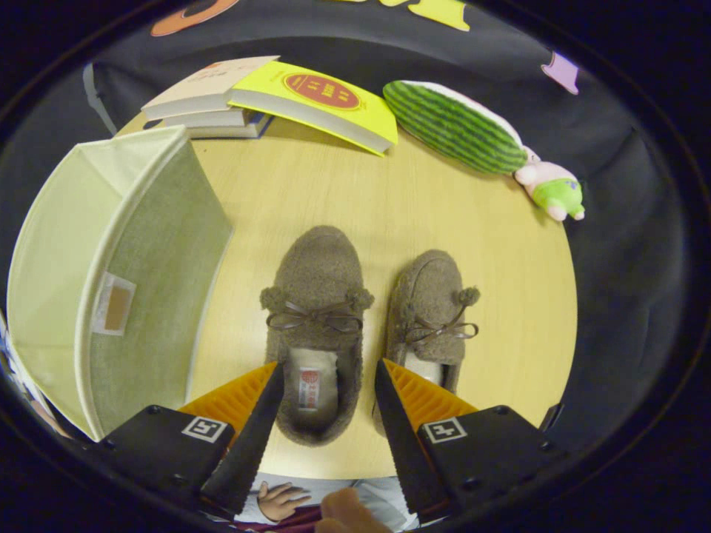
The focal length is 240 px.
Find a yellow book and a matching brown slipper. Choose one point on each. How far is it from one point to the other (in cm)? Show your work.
Yellow book: pixel (298, 98), depth ≈ 25.2 cm
Matching brown slipper: pixel (318, 298), depth ≈ 19.8 cm
Gap across the image ≈ 31.2 cm
Depth gap = 25.2 - 19.8 = 5.4 cm
Total distance = √(gap across the image² + depth gap²) = √(31.2² + 5.4²) = 31.7 cm
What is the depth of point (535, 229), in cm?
35.3
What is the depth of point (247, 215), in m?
0.292
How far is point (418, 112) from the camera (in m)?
0.309
